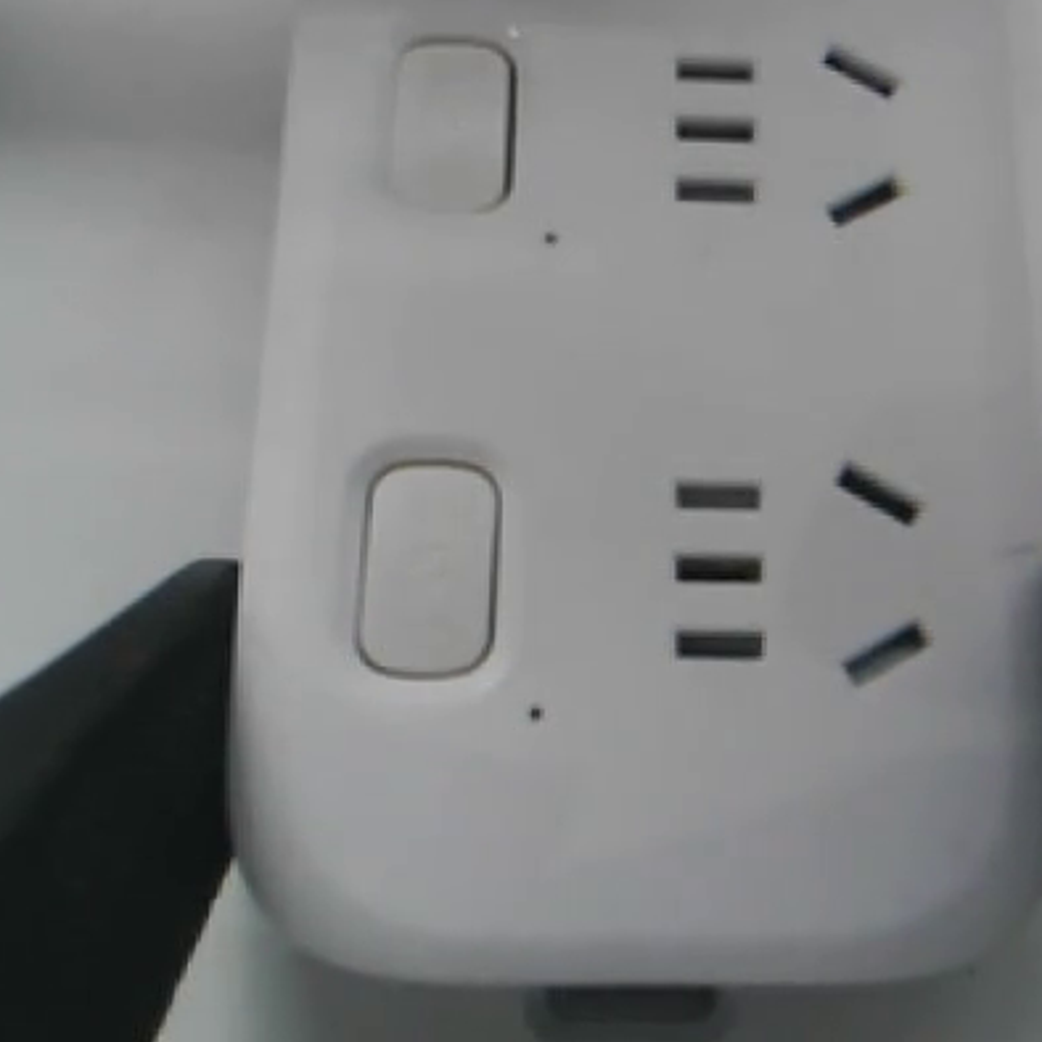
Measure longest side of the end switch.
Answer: ~1.7cm
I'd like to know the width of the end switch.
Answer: ~1.1cm
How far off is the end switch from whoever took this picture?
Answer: ~10.7cm
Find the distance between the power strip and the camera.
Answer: ~11.4cm
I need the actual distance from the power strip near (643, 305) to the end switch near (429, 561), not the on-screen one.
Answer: ~2.9cm
